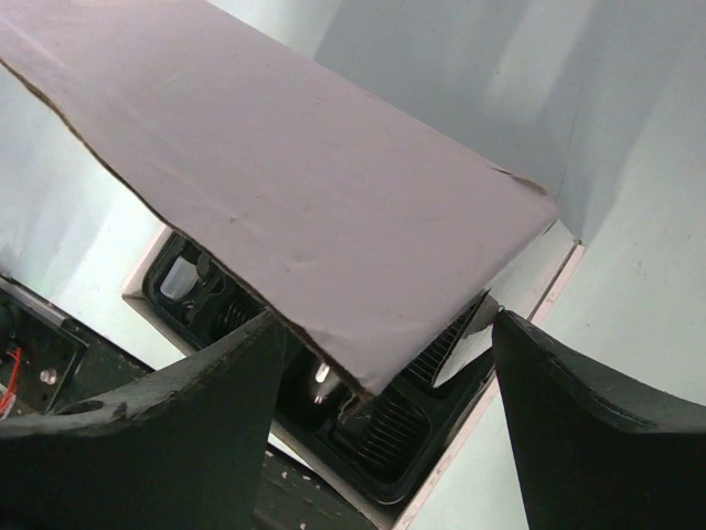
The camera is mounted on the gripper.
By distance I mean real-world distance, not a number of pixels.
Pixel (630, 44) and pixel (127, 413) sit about 0.405m from each other.
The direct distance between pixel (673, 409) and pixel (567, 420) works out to 0.019m.
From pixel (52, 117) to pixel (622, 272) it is 0.587m.
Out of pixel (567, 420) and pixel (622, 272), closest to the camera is pixel (567, 420).
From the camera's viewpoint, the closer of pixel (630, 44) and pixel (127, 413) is pixel (127, 413).
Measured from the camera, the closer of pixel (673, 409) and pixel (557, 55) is pixel (673, 409).
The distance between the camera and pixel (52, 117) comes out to 0.543m.
